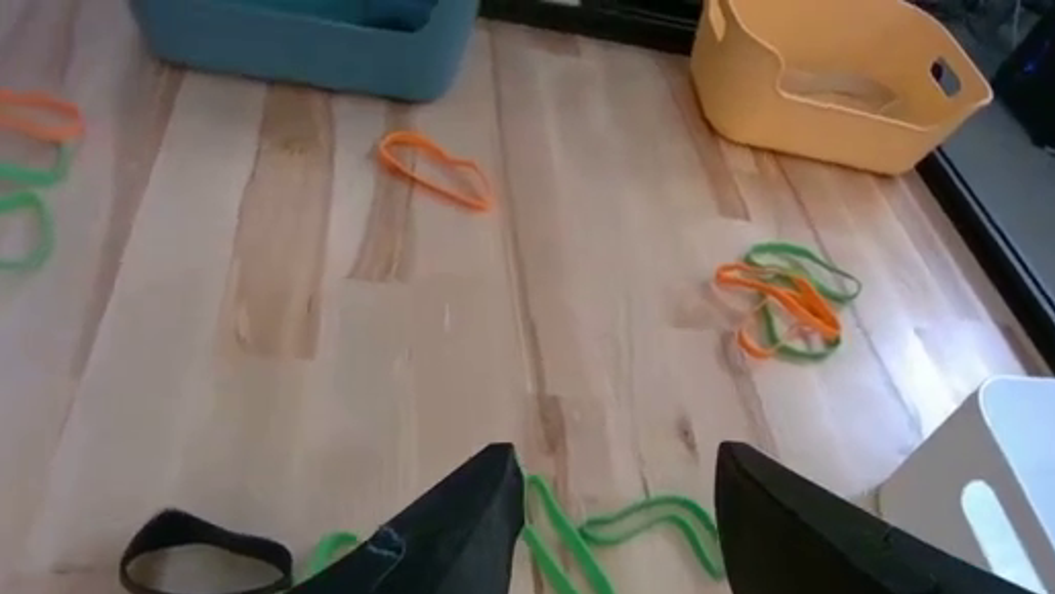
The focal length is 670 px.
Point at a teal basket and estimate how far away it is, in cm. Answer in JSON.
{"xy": [375, 48], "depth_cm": 38.1}
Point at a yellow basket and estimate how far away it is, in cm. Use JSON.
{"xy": [840, 80], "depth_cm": 56.6}
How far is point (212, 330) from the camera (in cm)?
29.0
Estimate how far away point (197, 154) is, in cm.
35.0
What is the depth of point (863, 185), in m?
0.506
